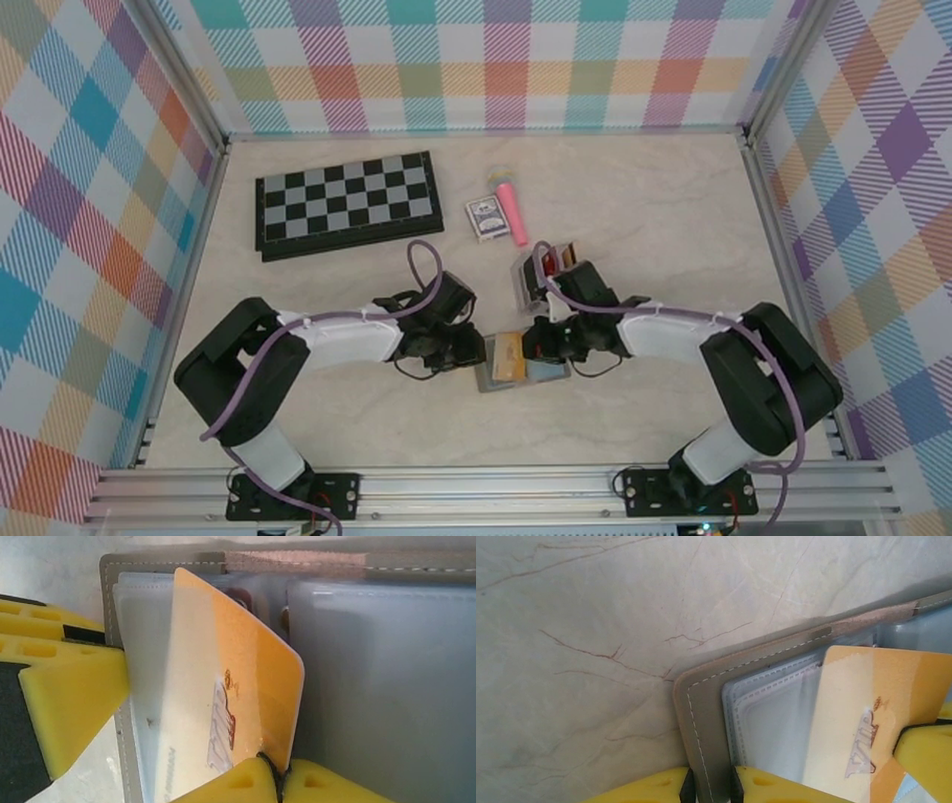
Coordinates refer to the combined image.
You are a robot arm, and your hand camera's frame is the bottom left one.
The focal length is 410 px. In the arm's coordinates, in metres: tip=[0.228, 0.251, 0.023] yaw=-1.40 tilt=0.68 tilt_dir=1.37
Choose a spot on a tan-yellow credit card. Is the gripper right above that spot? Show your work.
Tan-yellow credit card: at (227, 681)
Going straight down, the gripper lands at: (317, 754)
Error right in the image ≈ -0.019 m
Error up in the image ≈ 0.020 m
Image right, in the arm's axes = (cos(yaw), sin(yaw)) = (cos(-1.40), sin(-1.40)) = (0.170, -0.985)
Image up, in the arm's axes = (-sin(yaw), cos(yaw)) = (0.985, 0.170)
Move = error right × image right + error up × image up = -0.019 × (0.170, -0.985) + 0.020 × (0.985, 0.170) = (0.016, 0.022) m
Target = tip + move = (0.228, 0.251) + (0.016, 0.022) = (0.244, 0.273) m
Distance to move = √(0.016² + 0.022²) = 0.027 m
Lined up (within 0.02 m)? 0.027 ≥ 0.02, so no
